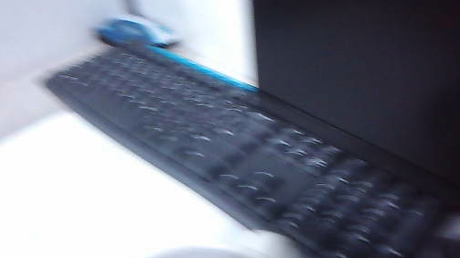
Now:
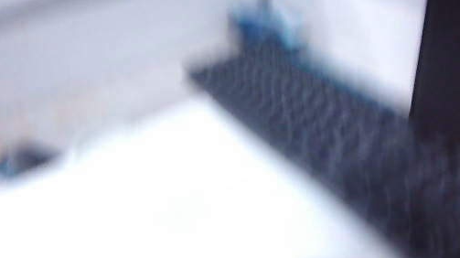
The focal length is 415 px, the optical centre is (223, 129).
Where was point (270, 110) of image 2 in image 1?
[136, 117]
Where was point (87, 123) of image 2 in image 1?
out of view
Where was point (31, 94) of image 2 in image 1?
out of view
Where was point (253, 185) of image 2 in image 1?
[121, 195]
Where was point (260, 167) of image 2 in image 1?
[128, 177]
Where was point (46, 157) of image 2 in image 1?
out of view
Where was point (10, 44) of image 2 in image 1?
out of view
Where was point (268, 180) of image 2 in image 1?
[136, 188]
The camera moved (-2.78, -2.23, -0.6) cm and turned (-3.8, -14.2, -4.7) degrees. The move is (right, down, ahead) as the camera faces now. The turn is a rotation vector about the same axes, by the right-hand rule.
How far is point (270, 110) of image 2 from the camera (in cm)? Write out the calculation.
Match in image 1: (136, 117)
Lens distortion: small
Corrected for the turn = (136, 117) rotated by (3.8, 14.2, 4.7) degrees = (242, 87)
Shift in x = 242 - 270 = -28 px
Pixels from centre = 242 - 223 = 19 px
Depth = (focal length × move right - pixels from centre × move ahead) / shift = (415 × (-2.78) - 19 × (-0.6)) / (-28) = (-1153.7 - (-11.4)) / (-28) = -1142.3 / (-28) = 40.8 cm
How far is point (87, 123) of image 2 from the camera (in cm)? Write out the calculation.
Match in image 1: out of view, so can't triangulate
Depth by eye ≈ 58.4 cm
